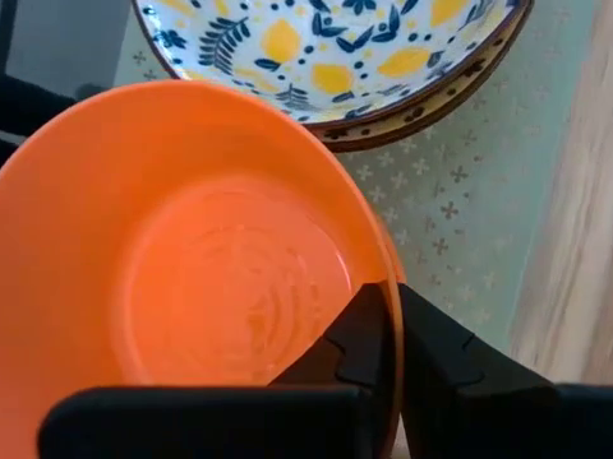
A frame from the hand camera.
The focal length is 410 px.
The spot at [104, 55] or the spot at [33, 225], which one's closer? spot at [33, 225]
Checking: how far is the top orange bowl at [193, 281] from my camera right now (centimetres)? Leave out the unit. 14.5
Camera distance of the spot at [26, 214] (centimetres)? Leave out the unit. 13.2
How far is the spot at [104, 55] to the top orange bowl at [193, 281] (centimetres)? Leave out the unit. 145.2
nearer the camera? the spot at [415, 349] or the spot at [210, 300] spot at [415, 349]
